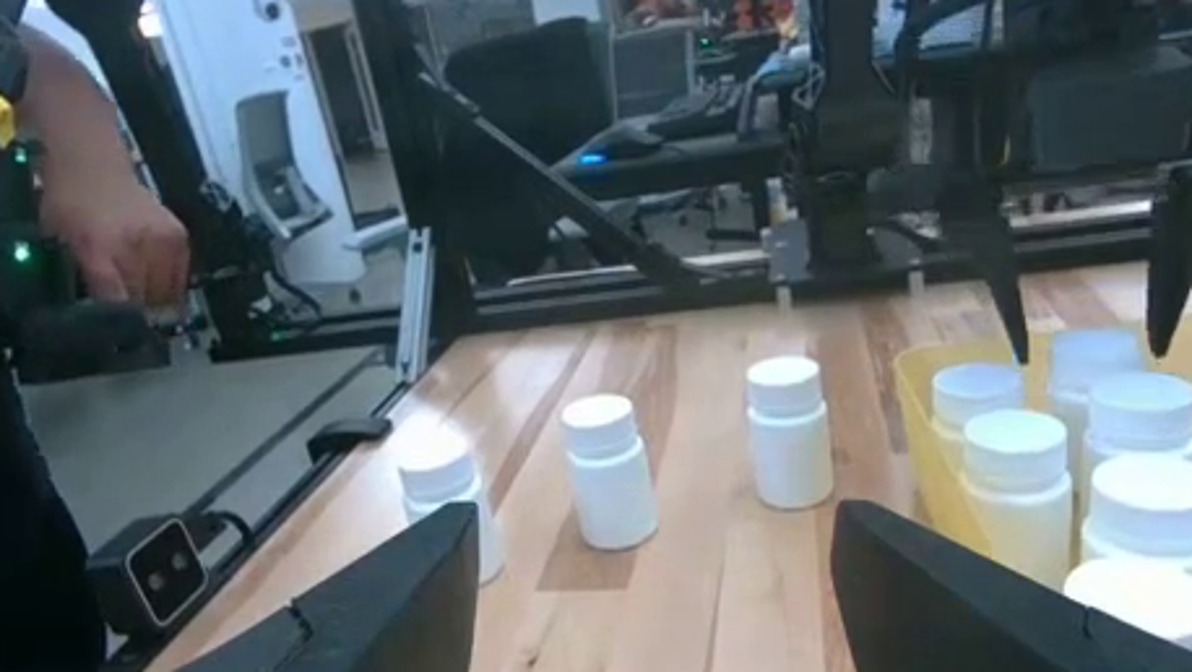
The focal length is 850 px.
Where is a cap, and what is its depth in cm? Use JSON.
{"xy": [787, 386], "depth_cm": 40.6}
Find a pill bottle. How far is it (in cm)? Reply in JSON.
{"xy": [1018, 483], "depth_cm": 31.1}
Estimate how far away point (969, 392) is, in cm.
35.8
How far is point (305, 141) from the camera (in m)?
3.951
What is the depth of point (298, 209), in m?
3.696
